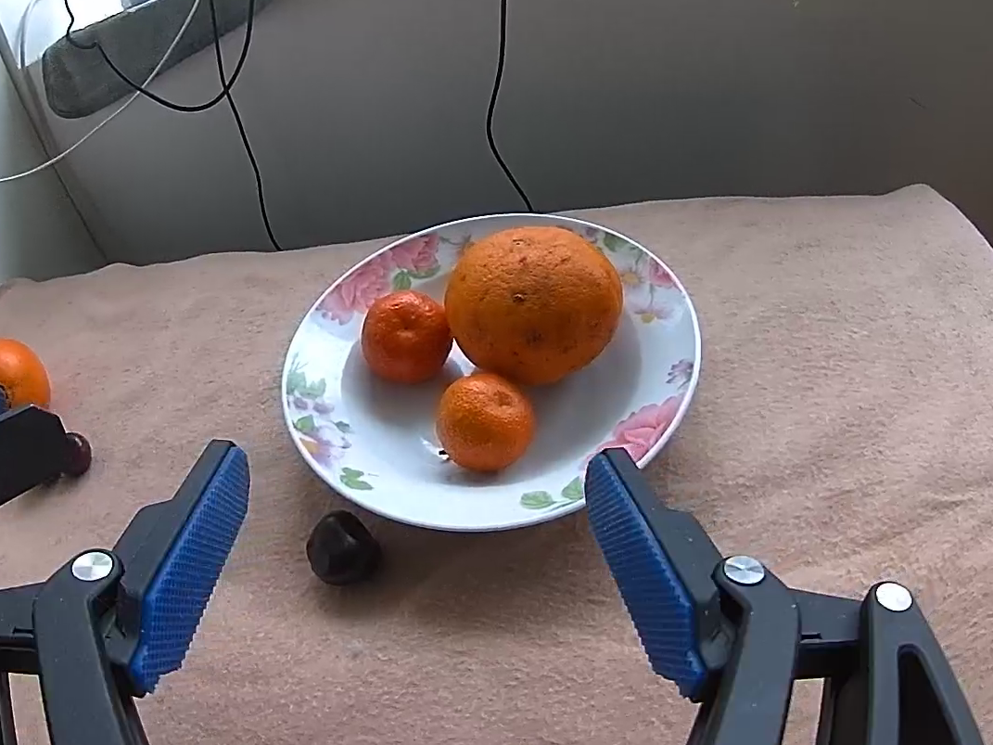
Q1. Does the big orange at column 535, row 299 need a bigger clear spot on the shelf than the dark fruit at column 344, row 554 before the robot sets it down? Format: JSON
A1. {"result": "yes"}

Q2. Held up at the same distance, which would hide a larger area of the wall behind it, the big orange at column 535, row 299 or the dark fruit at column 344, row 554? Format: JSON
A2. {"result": "the big orange"}

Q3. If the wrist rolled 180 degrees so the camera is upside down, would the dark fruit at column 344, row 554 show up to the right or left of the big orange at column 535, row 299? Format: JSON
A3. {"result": "right"}

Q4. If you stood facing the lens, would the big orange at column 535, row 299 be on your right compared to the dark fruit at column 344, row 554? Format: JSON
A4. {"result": "no"}

